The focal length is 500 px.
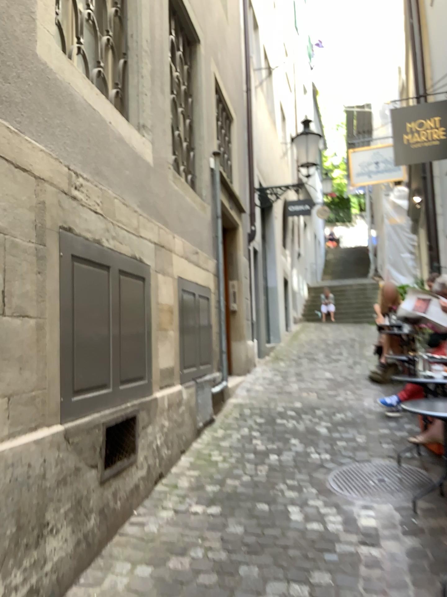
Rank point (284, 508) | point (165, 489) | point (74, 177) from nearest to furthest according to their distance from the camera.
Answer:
point (74, 177)
point (284, 508)
point (165, 489)

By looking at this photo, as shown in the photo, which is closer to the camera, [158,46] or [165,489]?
[165,489]

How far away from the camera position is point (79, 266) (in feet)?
8.05

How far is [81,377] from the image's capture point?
95.0 inches

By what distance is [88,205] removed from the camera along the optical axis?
2.59 m

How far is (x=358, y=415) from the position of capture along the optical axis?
493 cm

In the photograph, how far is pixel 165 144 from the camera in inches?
157

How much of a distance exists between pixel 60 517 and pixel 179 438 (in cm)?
174

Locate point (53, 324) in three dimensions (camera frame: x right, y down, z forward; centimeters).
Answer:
(-74, 12, 219)

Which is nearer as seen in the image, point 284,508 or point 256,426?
point 284,508

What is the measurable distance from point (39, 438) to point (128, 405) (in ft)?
2.96

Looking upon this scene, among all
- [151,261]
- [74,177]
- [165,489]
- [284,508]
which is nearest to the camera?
[74,177]

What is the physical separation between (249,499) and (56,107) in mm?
2412

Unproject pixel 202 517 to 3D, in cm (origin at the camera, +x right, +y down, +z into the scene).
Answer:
(-12, 123, 281)

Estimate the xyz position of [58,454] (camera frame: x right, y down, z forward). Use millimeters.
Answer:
(-704, 668, 2129)

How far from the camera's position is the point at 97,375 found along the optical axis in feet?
8.46

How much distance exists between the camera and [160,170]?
12.6 feet

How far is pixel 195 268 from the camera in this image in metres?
4.66

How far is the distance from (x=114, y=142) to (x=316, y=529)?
244 cm

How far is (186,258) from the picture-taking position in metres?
4.36

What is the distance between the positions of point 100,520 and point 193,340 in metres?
2.12

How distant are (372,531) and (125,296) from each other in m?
1.86

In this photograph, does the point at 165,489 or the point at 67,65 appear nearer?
the point at 67,65
